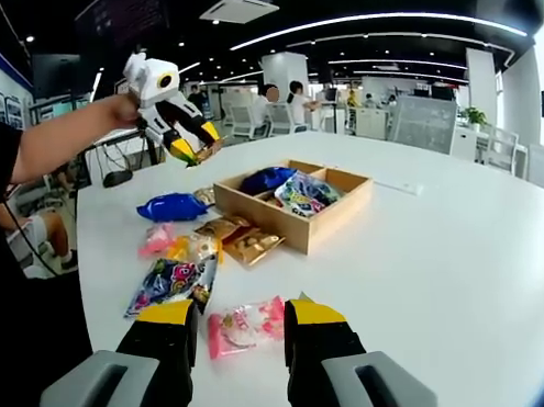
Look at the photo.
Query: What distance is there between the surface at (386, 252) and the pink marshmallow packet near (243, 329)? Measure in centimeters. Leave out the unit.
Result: 20.3
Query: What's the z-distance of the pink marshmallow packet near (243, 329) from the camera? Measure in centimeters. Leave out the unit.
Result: 15.6
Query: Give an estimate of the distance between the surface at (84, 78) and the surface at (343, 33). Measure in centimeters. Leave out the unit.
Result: 503.3
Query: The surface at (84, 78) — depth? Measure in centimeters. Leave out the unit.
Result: 105.8
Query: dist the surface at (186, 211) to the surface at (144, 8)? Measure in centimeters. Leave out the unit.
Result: 81.4
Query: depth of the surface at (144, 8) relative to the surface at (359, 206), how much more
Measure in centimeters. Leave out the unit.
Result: 14.8
